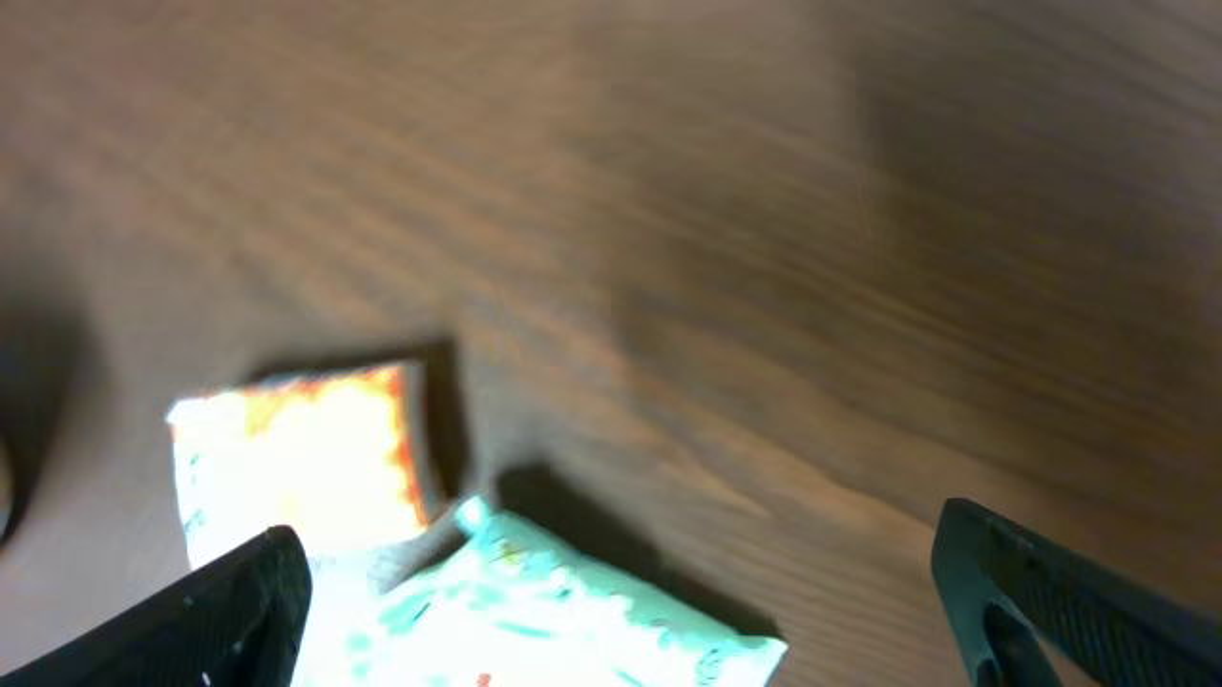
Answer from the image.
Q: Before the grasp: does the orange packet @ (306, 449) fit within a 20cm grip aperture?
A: yes
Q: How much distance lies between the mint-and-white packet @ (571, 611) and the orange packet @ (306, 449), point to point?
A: The distance is about 9.2cm.
